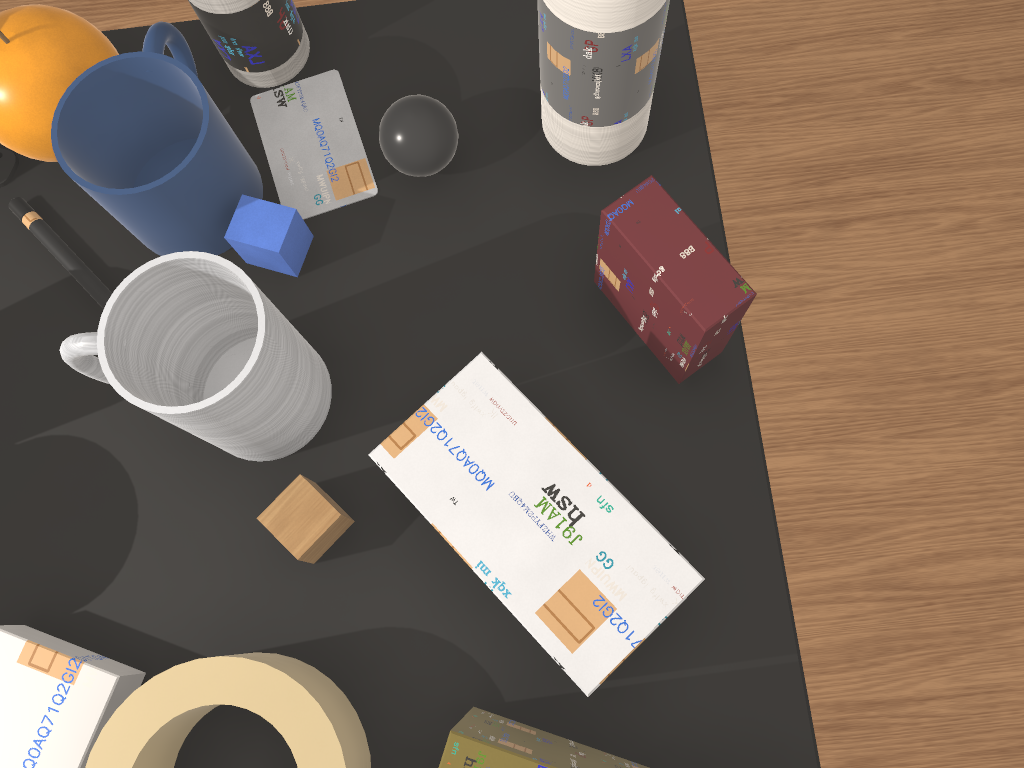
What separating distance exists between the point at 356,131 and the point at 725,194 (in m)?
1.104

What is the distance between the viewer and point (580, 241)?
480 mm

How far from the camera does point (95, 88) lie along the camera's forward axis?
43.9 cm

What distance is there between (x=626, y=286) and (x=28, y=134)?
12.52 inches

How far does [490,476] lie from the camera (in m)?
0.375

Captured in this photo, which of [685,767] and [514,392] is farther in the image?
[685,767]

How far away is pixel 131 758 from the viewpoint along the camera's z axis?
1.238 ft

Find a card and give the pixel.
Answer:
[313,145]

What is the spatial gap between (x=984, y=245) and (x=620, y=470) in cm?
126.4

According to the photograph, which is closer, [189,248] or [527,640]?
[527,640]

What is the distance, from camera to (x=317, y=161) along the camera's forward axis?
500mm

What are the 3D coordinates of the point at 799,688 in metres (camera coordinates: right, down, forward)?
(0.135, 0.143, 0.416)

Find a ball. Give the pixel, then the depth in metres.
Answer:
(418, 135), 0.457 metres

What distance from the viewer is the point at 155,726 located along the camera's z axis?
38.0cm

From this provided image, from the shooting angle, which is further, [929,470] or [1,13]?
[929,470]

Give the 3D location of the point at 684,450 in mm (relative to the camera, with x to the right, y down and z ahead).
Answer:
(88, 34, 448)

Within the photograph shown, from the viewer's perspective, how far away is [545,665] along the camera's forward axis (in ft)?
1.391

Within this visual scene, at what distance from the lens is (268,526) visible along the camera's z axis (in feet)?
1.376

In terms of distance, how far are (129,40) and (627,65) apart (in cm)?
31.4
